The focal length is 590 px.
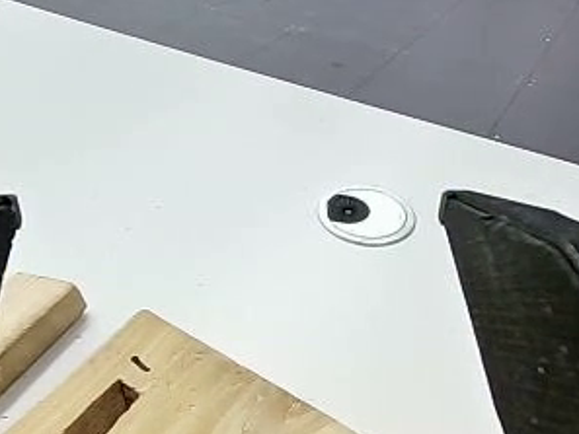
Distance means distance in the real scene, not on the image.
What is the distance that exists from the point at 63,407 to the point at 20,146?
257 millimetres

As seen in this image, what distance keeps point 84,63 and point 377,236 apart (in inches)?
13.45

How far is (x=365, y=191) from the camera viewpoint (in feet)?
1.286

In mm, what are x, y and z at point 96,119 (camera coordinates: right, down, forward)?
(-154, -78, 453)

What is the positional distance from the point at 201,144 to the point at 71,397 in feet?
0.783

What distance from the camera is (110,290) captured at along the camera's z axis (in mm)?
309

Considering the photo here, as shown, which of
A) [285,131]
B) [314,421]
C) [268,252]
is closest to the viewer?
[314,421]

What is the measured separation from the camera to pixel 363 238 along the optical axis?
1.168ft

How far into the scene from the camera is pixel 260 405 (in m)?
0.230

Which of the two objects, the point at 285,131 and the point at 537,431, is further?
the point at 285,131

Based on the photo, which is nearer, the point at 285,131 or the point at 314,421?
the point at 314,421

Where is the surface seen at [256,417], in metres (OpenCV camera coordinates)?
(-0.013, 0.075, 0.226)

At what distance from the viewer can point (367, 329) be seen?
0.301 m

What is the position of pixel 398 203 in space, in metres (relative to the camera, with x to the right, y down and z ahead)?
(0.068, -0.009, 0.384)

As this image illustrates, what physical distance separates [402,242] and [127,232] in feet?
0.531

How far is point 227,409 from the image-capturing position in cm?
22.8

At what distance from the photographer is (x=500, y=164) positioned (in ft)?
1.394

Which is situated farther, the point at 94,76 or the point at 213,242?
the point at 94,76

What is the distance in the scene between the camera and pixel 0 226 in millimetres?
88

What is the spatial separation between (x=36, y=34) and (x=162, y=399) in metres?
0.496

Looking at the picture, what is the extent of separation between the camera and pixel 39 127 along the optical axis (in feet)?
1.448

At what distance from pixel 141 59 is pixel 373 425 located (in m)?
0.413

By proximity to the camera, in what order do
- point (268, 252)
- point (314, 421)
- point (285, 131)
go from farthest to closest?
point (285, 131) > point (268, 252) > point (314, 421)
